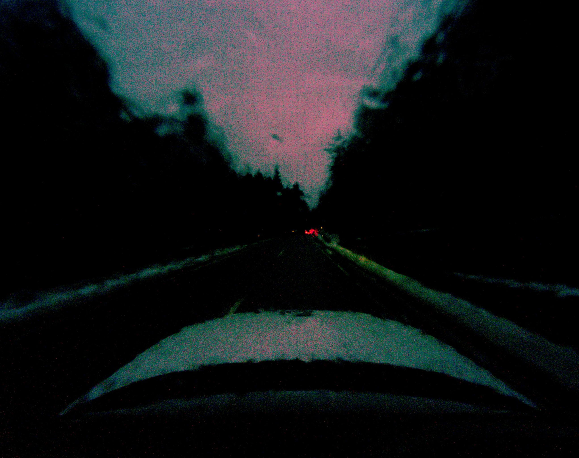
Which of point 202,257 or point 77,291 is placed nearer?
point 77,291

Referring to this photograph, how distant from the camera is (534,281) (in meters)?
2.95

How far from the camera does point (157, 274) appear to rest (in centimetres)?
818

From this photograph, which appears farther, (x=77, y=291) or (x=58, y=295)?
(x=77, y=291)

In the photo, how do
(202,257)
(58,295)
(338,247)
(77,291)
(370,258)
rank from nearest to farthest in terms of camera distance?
(58,295), (77,291), (370,258), (202,257), (338,247)

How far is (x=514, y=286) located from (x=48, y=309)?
860 centimetres

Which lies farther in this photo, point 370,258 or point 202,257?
point 202,257

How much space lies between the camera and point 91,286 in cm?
711

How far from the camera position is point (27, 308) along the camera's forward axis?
5.04 m

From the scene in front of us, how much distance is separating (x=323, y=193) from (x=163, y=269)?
5795cm

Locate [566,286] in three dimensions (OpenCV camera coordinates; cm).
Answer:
(329, 70, 261)

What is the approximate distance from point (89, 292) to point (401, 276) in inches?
347

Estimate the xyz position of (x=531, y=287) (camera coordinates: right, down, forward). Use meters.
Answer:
(3.11, 0.77, 2.83)

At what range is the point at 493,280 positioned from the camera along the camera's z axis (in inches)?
135

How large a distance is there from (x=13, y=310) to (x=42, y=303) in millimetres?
454

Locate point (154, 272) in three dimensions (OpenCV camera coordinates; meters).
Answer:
(-5.76, 1.82, 8.98)

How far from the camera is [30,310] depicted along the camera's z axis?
4850 mm

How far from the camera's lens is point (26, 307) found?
519 centimetres

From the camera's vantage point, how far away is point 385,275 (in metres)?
6.44

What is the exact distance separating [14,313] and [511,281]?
371 inches

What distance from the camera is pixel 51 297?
577 centimetres

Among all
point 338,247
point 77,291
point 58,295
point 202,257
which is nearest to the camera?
point 58,295

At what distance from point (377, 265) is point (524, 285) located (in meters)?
5.18
